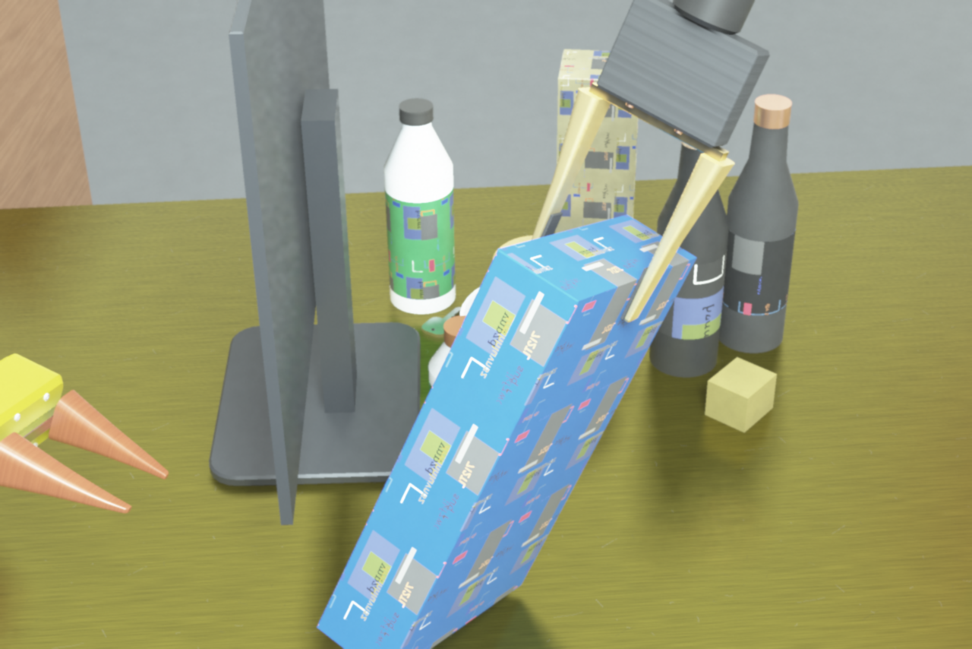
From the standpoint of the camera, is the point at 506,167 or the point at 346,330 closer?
the point at 346,330

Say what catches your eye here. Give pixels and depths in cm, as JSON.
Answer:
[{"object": "block", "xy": [740, 394], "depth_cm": 127.1}, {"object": "bottle", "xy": [419, 214], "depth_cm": 138.2}]

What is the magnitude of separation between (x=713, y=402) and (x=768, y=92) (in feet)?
7.758

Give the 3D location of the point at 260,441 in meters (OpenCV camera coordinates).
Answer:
(-0.185, 0.096, 1.265)

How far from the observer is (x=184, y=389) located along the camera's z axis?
134.4 cm

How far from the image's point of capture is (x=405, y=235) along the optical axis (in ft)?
4.584

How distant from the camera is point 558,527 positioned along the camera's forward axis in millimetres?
1190

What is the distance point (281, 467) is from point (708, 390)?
17.00 inches

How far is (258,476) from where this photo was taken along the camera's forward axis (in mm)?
1228

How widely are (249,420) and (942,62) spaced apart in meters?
2.787

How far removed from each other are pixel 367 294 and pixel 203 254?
183 millimetres

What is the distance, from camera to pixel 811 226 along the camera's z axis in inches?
61.83

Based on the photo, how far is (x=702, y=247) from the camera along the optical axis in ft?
4.201

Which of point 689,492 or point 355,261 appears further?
point 355,261

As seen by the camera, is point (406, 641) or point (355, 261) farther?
point (355, 261)

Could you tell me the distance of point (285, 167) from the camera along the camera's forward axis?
40.92 inches

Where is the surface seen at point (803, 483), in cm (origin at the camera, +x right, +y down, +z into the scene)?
(25.2, 12.6, 123.1)

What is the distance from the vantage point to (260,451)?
49.41 inches
